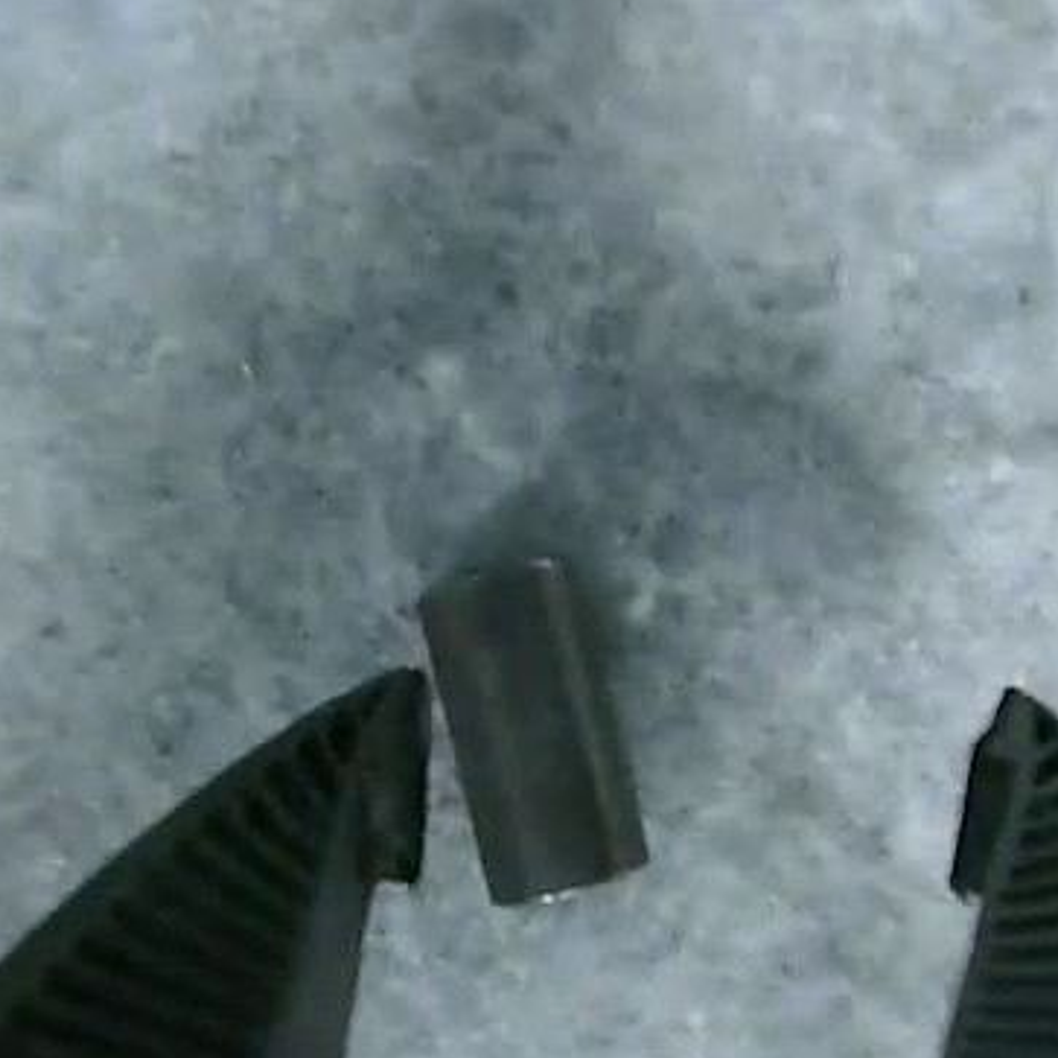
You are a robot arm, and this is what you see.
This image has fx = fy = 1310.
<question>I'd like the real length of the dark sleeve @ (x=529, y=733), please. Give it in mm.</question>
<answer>Around 34 millimetres.</answer>
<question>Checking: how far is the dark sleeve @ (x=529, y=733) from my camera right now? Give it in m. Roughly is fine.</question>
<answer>Around 0.14 metres.</answer>
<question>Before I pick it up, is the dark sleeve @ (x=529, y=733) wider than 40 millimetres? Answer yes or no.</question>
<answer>No.</answer>
